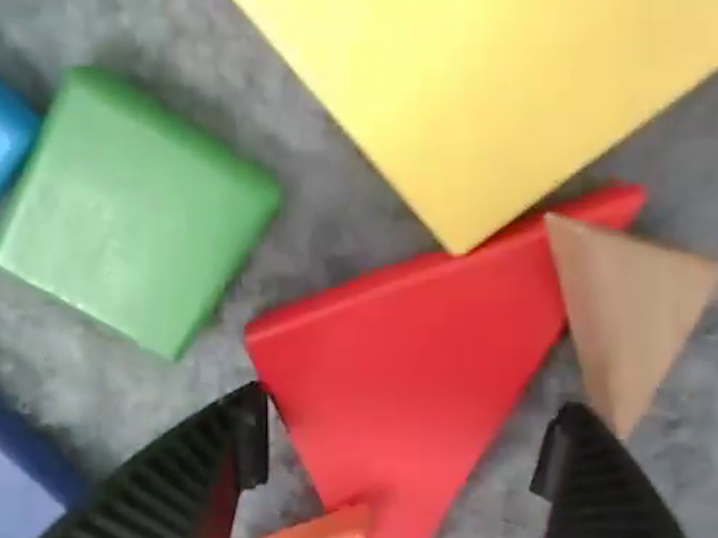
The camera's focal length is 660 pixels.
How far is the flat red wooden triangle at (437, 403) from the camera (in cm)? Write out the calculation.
True span ≈ 5.1 cm
Edge pixels: (307, 469), (548, 348)
Apparent span = sqrt((548 - 307)^2 + (469 - 348)^2) = 270 px
Distance = focal length * true span / apparent span = 660 * 5.1 / 270 = 12.5 cm
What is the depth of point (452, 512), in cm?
13.6
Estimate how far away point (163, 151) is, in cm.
10.1
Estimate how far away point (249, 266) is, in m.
0.117
